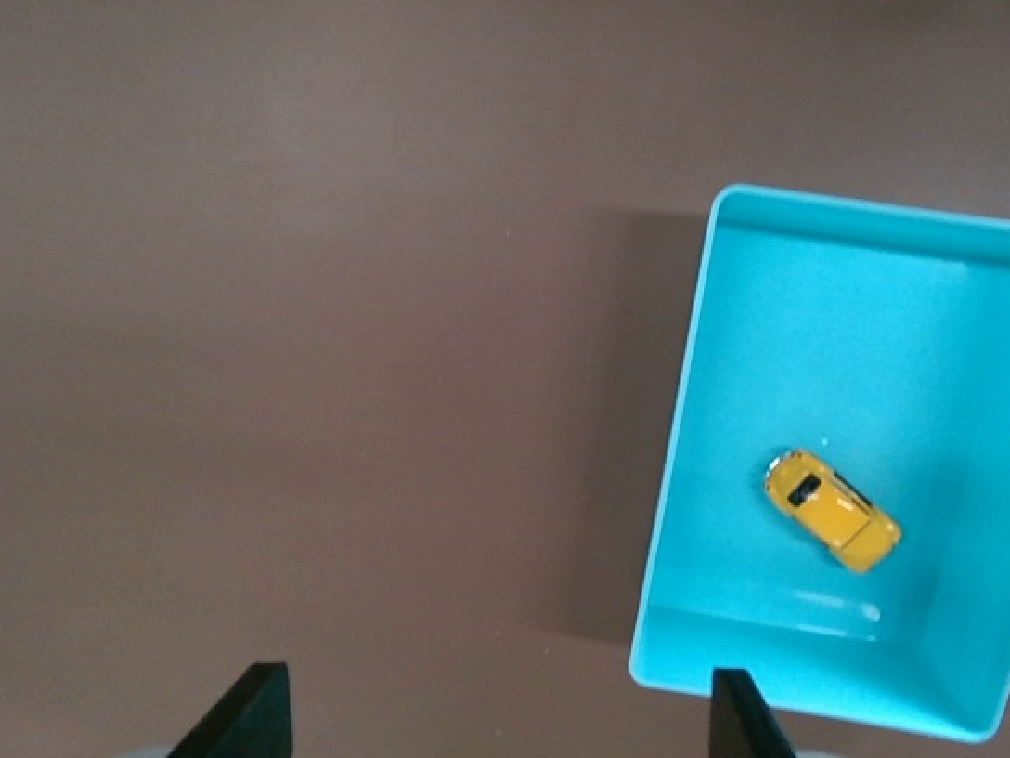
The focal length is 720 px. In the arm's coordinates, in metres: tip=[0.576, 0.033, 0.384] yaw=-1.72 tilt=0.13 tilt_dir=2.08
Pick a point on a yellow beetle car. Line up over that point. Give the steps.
Yellow beetle car: at (802, 485)
Going straight down, the gripper lands at: (585, 404)
Error right in the image ≈ 0.153 m
Error up in the image ≈ -0.053 m
Image right, in the arm's axes = (cos(yaw), sin(yaw)) = (cos(-1.72), sin(-1.72)) = (-0.149, -0.989)
Image up, in the arm's axes = (-sin(yaw), cos(yaw)) = (0.989, -0.149)
Move = error right · image right + error up · image up = 0.153 · (-0.149, -0.989) + (-0.053) · (0.989, -0.149) = (-0.075, -0.143) m
New position = tip + move = (0.576, 0.033) + (-0.075, -0.143) = (0.501, -0.110) m
Length of the move = √((-0.075)² + (-0.143)²) = 0.161 m
Already lined up (within 0.02 m)? 0.161 ≥ 0.02, so no
